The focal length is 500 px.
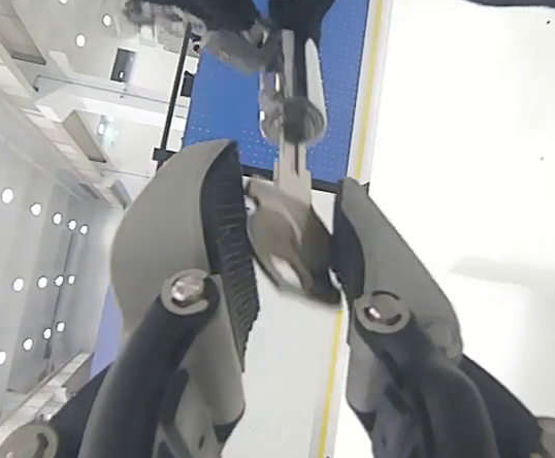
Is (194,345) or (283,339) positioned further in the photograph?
(283,339)

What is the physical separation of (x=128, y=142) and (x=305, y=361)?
4.106 m

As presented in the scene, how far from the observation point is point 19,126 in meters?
5.591

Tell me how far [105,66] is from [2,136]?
1.413 metres

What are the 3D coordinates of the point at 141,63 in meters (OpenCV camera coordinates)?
(-1.588, -1.928, 5.625)

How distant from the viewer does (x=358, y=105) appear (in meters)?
2.870

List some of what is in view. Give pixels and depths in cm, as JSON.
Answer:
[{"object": "metal key", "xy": [290, 235], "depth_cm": 12.1}]

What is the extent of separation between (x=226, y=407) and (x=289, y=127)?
77 mm

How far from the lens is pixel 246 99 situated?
270.7 centimetres

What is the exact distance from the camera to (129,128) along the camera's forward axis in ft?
19.204

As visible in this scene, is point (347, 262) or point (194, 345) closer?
point (194, 345)

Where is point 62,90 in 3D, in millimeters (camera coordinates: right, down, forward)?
(-2483, -1590, 5560)

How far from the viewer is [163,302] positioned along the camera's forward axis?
0.089 metres

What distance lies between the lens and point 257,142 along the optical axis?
2.718m

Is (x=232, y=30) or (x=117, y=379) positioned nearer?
(x=117, y=379)

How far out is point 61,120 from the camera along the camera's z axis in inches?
220.95

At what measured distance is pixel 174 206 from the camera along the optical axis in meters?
0.111

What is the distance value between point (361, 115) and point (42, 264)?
509.2 centimetres
